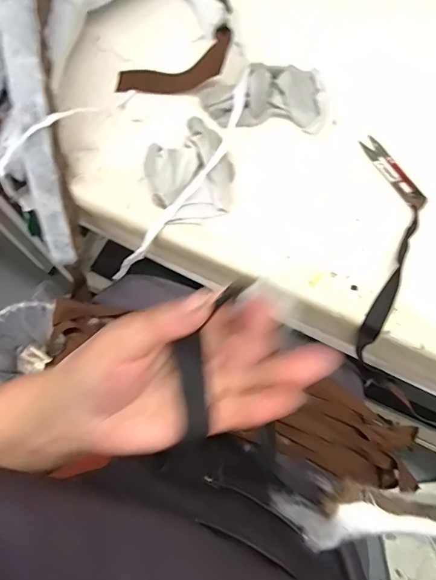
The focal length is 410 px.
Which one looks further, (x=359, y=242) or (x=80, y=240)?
(x=80, y=240)

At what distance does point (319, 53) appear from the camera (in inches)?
21.38

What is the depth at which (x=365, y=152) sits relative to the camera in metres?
0.444

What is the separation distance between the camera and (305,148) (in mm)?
444

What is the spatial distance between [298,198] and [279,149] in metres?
0.060

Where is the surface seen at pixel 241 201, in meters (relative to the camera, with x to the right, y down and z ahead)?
(0.025, -0.091, 0.422)

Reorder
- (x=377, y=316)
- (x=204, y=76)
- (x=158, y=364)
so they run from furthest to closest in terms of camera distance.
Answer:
(x=204, y=76)
(x=377, y=316)
(x=158, y=364)

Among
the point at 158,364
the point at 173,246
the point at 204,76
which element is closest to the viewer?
the point at 158,364

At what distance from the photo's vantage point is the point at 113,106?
0.464 metres

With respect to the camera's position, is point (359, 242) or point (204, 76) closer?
point (359, 242)

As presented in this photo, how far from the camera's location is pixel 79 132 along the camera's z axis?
447 mm

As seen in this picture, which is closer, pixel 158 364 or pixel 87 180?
pixel 158 364

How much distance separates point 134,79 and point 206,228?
0.211 metres

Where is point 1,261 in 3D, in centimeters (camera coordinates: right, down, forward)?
(-90.5, -11.7, 171.2)

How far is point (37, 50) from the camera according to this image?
377 millimetres

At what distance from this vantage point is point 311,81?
1.498 ft

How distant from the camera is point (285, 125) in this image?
0.450 m

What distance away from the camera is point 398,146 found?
44.9 centimetres

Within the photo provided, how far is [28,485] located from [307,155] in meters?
0.389

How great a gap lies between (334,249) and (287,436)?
0.195 metres

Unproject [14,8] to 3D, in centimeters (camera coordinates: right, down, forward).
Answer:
(-18.5, -25.7, 37.3)

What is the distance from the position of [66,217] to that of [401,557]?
1.051 meters

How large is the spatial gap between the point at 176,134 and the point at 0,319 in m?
0.663
